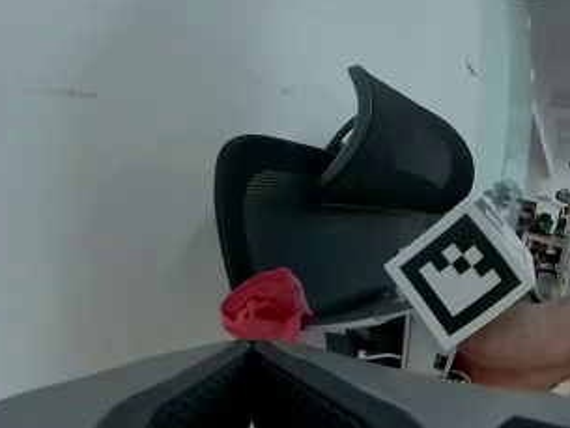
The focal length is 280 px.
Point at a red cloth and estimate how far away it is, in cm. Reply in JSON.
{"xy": [264, 309], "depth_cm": 22.9}
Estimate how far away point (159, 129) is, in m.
0.31
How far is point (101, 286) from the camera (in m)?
0.30
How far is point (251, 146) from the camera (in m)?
0.29
